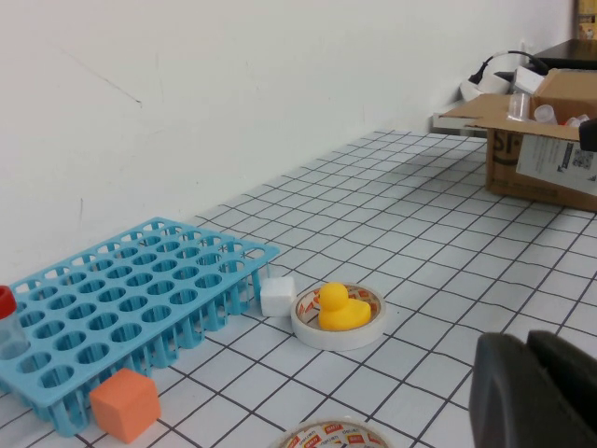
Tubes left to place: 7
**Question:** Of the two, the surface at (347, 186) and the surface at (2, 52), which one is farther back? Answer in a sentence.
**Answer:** Comparing how far the surface at (347, 186) and the surface at (2, 52) are from the camera, the farther is the surface at (347, 186).

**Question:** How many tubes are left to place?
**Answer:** There are 7 tubes left to place.

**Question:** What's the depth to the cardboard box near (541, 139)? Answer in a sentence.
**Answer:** Looking through the camera, the cardboard box near (541, 139) is about 70.7 centimeters away.

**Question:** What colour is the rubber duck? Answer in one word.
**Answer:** Yellow

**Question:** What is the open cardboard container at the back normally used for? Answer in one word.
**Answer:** Storage

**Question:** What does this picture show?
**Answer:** A white tiled surface holds a blue rack with round holes, a yellow rubber duck in a round dish, a few small blocks and an open cardboard box, with dark gripper parts at the right edge.

